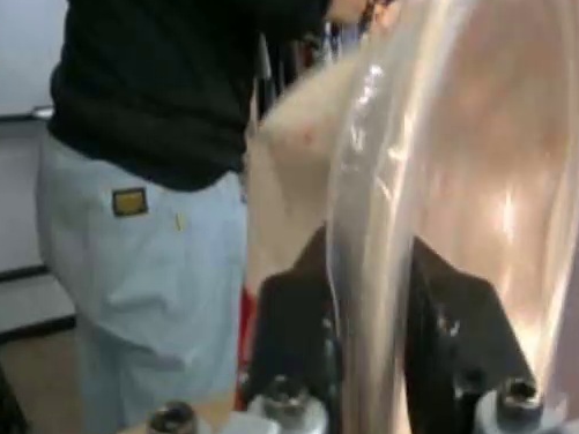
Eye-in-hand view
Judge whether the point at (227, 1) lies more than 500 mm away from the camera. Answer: Yes.
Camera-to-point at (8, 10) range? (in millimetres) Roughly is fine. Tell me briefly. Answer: Looks like 2361 mm.
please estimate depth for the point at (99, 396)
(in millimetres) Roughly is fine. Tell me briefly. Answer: Looks like 994 mm.
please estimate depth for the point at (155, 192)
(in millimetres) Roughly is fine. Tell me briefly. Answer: Estimated at 852 mm.
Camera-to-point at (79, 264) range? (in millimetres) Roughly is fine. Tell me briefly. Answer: The depth is 889 mm.
